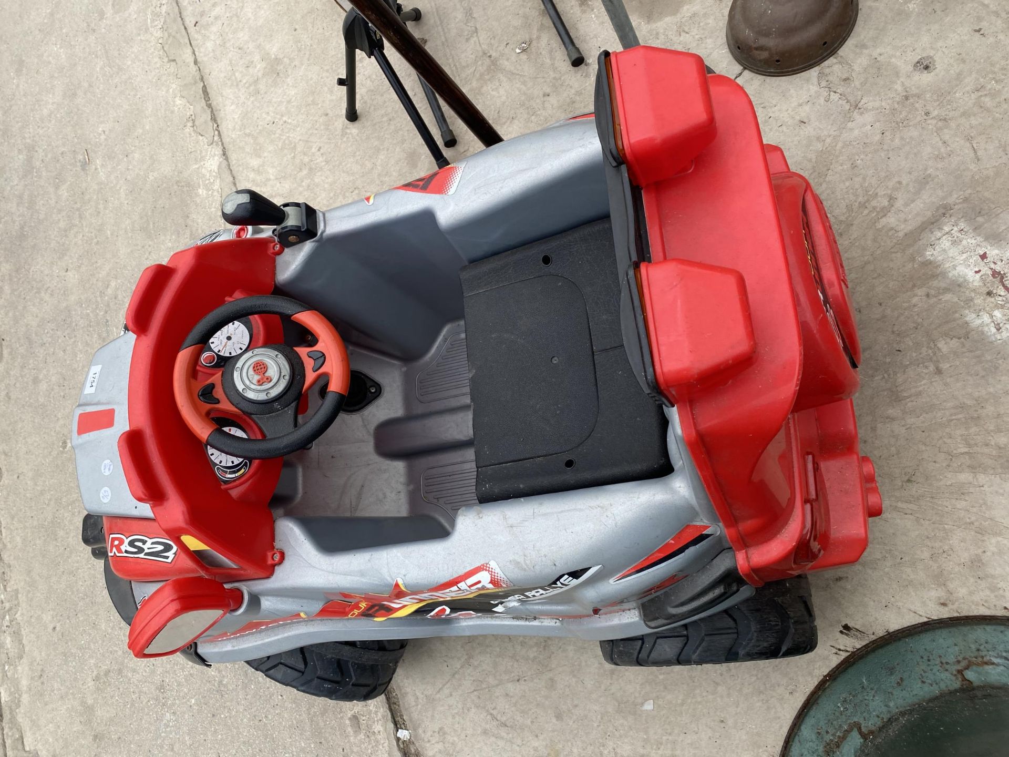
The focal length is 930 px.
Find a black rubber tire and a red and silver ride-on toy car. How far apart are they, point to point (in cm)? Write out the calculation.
Black rubber tire: at (731, 632), depth ~ 137.8 cm
Red and silver ride-on toy car: at (491, 405), depth ~ 136.2 cm
Offset across the image ~ 49.0 cm
Depth offset = 137.8 - 136.2 = 1.6 cm
Total distance = sqrt(offset across the image**2 + depth offset**2) = sqrt(49.0**2 + 1.6**2) = 49.0 cm
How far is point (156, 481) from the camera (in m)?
1.315
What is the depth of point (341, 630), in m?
1.467
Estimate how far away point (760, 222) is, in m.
1.040
